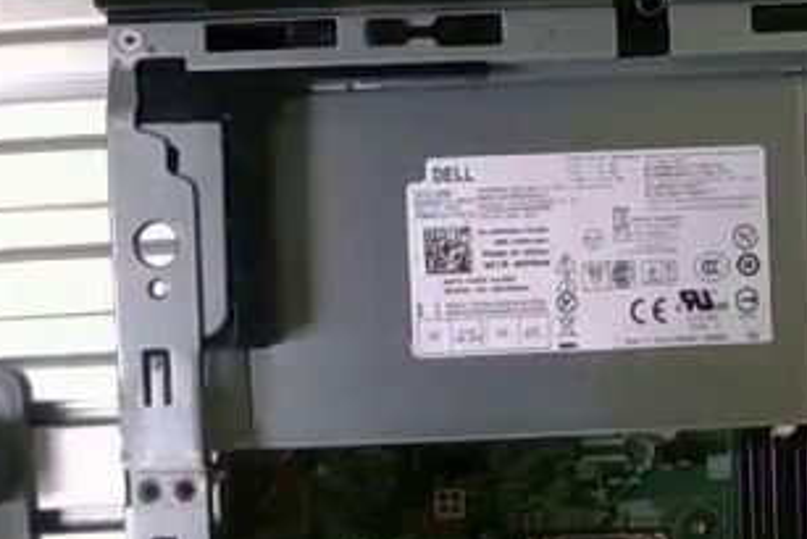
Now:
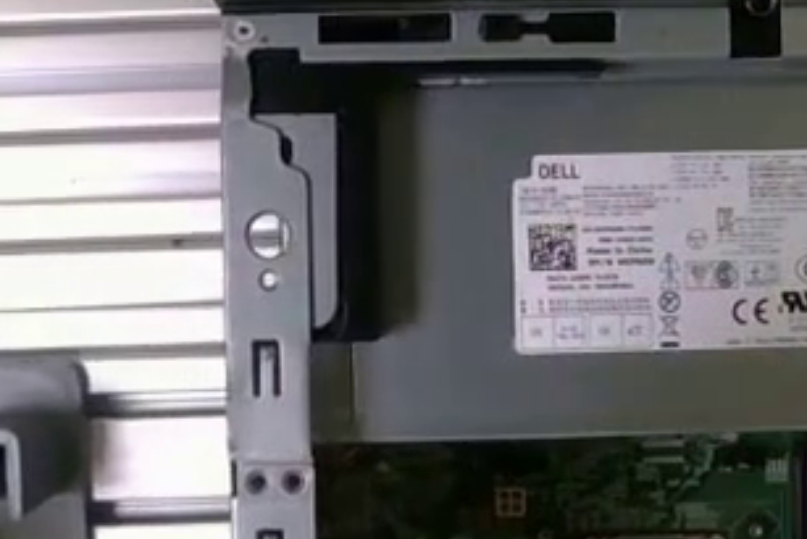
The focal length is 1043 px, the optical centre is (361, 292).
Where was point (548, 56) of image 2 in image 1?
[434, 59]
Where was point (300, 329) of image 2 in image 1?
[190, 338]
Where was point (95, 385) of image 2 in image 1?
[38, 393]
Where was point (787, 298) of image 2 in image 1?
[685, 297]
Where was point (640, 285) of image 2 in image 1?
[536, 286]
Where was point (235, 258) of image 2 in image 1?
[123, 268]
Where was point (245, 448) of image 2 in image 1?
[138, 457]
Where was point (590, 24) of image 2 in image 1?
[476, 27]
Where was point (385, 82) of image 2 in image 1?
[276, 89]
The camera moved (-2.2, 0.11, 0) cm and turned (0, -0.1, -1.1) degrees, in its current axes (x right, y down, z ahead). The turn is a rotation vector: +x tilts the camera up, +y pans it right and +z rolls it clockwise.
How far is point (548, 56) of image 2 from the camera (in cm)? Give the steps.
Match in image 1: (434, 59)
Lens distortion: small
With the camera's turn undone = (434, 59) rotated by (0, 0.1, 1.1) degrees = (440, 60)
Disparity in x = 440 - 548 = -108 px
Pixels from centre = 440 - 361 = 79 px
Depth = (focal length * move right - pixels from centre * move ahead) / disparity = (1043 * (-2.2) - 79 * 0) / (-108) = (-2294.6 - 0) / (-108) = -2294.6 / (-108) = 21.2 cm
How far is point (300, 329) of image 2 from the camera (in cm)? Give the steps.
Match in image 1: (190, 338)
Lens distortion: small
With the camera's turn undone = (190, 338) rotated by (0, 0.1, 1.1) degrees = (191, 335)
Disparity in x = 191 - 300 = -109 px
Pixels from centre = 191 - 361 = -170 px
Depth = (focal length * move right - pixels from centre * move ahead) / disparity = (1043 * (-2.2) - (-170) * 0) / (-109) = (-2294.6 - 0) / (-109) = -2294.6 / (-109) = 21.1 cm
